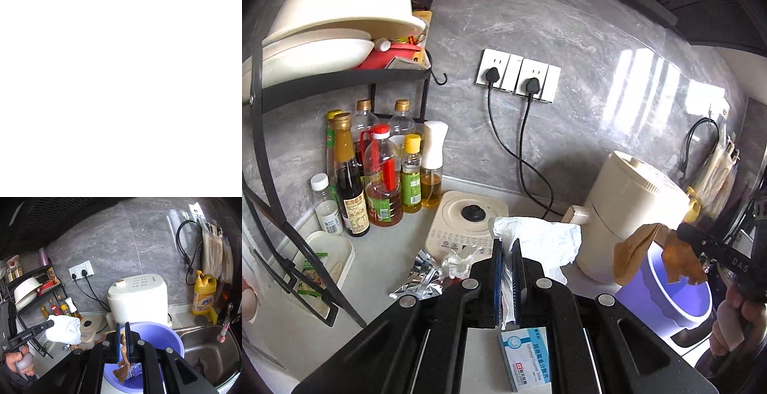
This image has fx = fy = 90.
the open purple bin at 166,330 depth estimate (millimeters) ... 208
the spot at pixel 153,342 camera distance (millimeters) ... 258
the spot at pixel 61,256 range from camera (millimeters) ... 472
